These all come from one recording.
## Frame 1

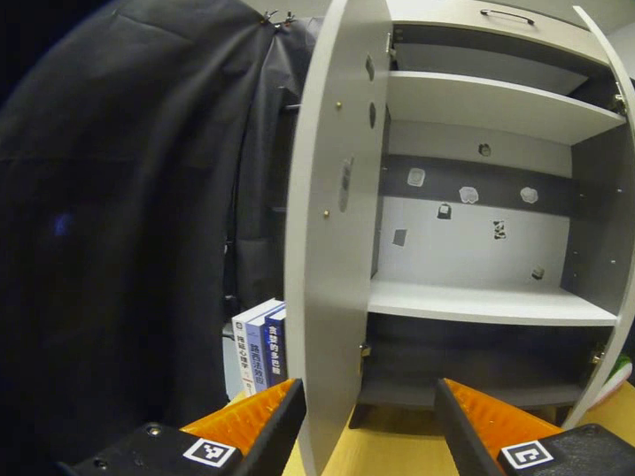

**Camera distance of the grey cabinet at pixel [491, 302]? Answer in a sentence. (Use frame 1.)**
The grey cabinet at pixel [491, 302] sits about 0.415 m away.

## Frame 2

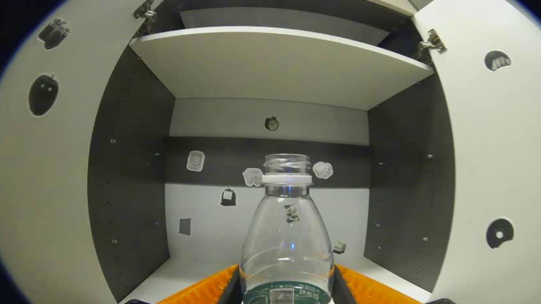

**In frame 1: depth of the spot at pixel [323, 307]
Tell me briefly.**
0.208 m or so.

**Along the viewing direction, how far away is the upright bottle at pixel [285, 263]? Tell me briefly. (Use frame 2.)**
0.103 m.

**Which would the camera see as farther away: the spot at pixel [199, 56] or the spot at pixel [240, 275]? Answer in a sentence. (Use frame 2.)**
The spot at pixel [199, 56] is deeper.

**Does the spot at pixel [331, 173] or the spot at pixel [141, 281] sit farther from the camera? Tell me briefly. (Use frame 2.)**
Probably the spot at pixel [331, 173].

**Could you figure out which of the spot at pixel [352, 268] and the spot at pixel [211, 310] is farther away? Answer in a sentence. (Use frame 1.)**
The farther one is the spot at pixel [211, 310].

